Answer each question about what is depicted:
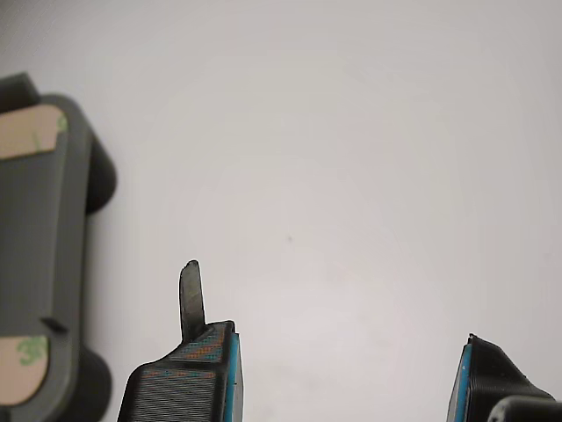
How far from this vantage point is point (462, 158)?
1.026 ft

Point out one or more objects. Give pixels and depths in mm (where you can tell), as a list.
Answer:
- fixture (44, 255): 229 mm
- thin dark blade (190, 299)

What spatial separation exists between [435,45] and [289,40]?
0.090 m

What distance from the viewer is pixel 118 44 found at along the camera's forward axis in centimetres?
36.6

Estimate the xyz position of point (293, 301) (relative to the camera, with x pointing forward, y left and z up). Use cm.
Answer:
(28.8, -0.1, -3.6)

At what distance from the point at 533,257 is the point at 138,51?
0.874 feet

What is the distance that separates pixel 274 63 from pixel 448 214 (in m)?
0.136

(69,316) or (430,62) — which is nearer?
(69,316)

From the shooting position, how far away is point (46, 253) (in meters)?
0.229

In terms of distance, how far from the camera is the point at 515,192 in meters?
0.302

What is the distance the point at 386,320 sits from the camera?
0.921 feet

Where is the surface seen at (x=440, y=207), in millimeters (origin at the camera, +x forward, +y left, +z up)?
(302, -76, 9)

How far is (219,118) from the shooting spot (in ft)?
1.096

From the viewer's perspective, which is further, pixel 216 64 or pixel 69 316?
pixel 216 64

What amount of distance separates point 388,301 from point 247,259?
7.2cm

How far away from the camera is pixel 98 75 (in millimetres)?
357

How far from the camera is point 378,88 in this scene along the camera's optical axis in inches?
13.19

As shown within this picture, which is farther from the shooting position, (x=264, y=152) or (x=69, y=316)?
(x=264, y=152)
